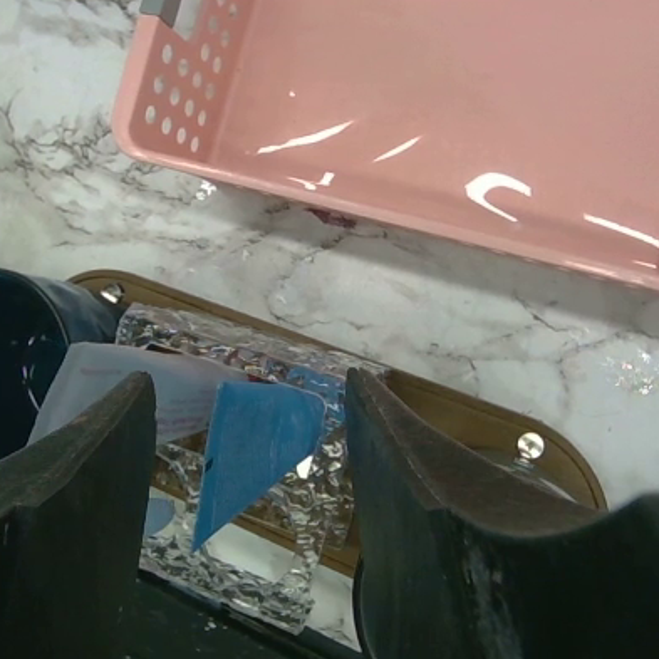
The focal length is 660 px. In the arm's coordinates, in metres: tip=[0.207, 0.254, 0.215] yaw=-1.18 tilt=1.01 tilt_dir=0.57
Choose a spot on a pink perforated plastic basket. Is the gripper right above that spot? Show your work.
Pink perforated plastic basket: at (473, 69)
Going straight down, the gripper lands at: (332, 382)
Offset right in the image: about 0.056 m
Offset up in the image: about 0.155 m
Image right, in the arm's axes = (cos(yaw), sin(yaw)) = (cos(-1.18), sin(-1.18)) = (0.381, -0.925)
Image up, in the arm's axes = (-sin(yaw), cos(yaw)) = (0.925, 0.381)
Move = offset right * image right + offset up * image up = 0.056 * (0.381, -0.925) + 0.155 * (0.925, 0.381) = (0.165, 0.007) m
Goal = tip + move = (0.207, 0.254) + (0.165, 0.007) = (0.372, 0.261) m
Length of the move = sqrt(0.165^2 + 0.007^2) = 0.165 m
Lined up (within 0.02 m)? 0.165 >= 0.02, so no
